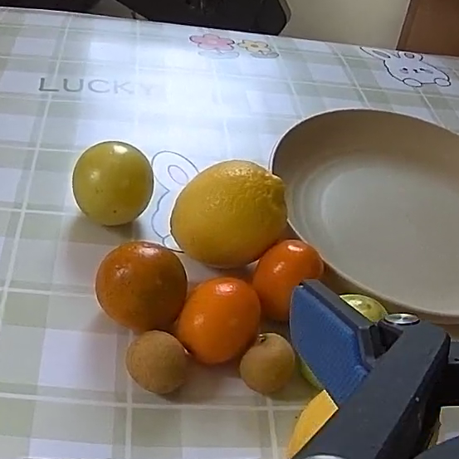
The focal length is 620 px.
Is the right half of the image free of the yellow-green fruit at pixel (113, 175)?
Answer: yes
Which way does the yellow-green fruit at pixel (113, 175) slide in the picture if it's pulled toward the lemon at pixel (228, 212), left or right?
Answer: right
